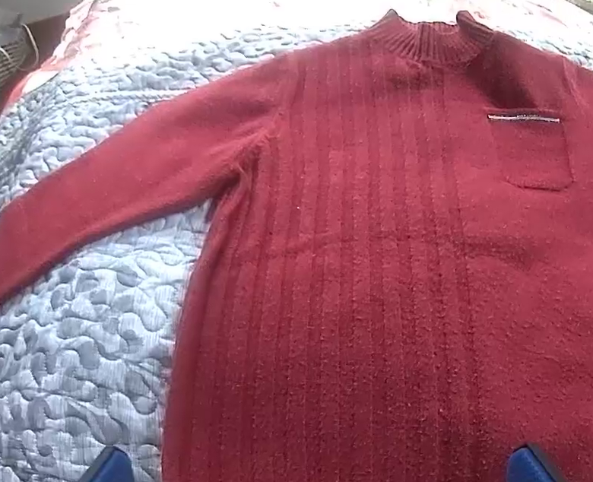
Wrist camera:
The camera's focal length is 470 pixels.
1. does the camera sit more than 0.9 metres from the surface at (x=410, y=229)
no
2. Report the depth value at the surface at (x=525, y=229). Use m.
It's about 0.399 metres away.
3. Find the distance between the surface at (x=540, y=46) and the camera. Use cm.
Approximately 51.9 centimetres.
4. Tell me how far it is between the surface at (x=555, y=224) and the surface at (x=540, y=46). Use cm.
Close to 27.7 centimetres.
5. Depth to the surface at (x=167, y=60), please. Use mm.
Around 564 millimetres.
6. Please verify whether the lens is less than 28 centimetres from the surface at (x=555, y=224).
no
